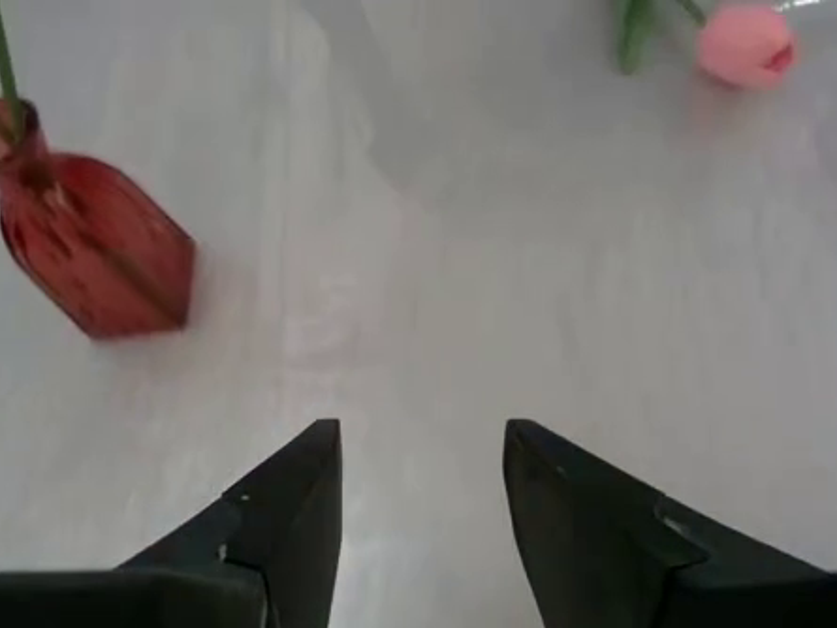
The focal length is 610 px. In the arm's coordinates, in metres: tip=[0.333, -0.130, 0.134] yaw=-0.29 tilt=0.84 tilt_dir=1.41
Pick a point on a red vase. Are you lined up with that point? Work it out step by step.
Red vase: at (96, 239)
Spot straight below the gripper: (448, 562)
Error right in the picture ≈ -0.132 m
Error up in the picture ≈ 0.117 m
Picture right, in the arm's axes = (cos(yaw), sin(yaw)) = (cos(-0.29), sin(-0.29)) = (0.958, -0.286)
Picture up, in the arm's axes = (-sin(yaw), cos(yaw)) = (0.286, 0.958)
Move = error right × picture right + error up × picture up = -0.132 × (0.958, -0.286) + 0.117 × (0.286, 0.958) = (-0.093, 0.150) m
Target = tip + move = (0.333, -0.130) + (-0.093, 0.150) = (0.240, 0.020) m
Distance to move = √((-0.093)² + 0.150²) = 0.176 m
Lined up (within 0.02 m)? 0.176 ≥ 0.02, so no
